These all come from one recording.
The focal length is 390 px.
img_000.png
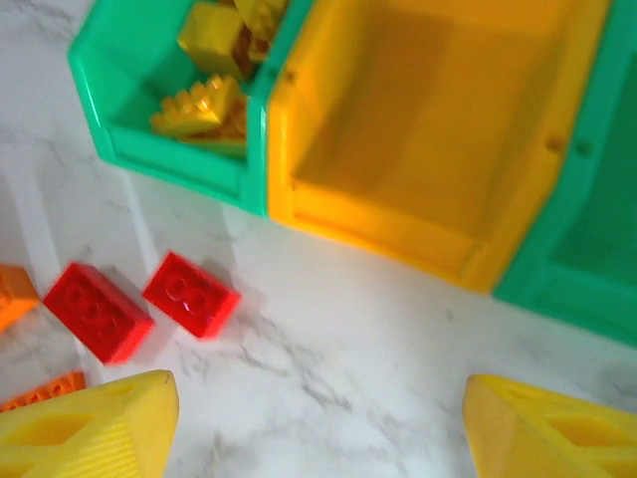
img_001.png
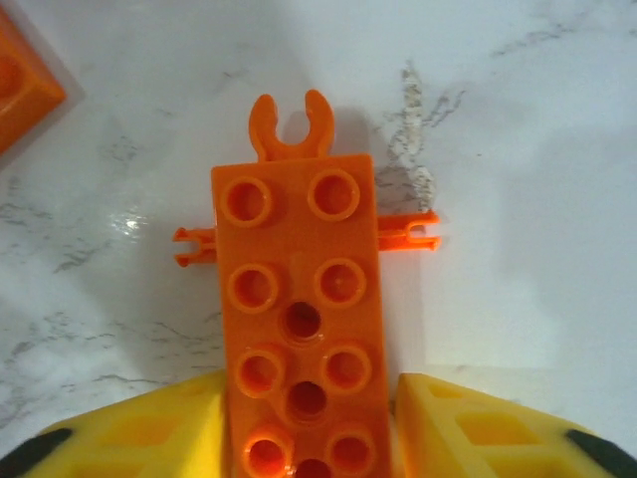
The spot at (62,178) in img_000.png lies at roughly 284 millimetres from the camera.
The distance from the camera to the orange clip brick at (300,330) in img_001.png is 78 millimetres.
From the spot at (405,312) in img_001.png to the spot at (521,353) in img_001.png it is 28 millimetres.
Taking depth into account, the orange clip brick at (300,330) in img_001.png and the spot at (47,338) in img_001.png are 71 millimetres apart.
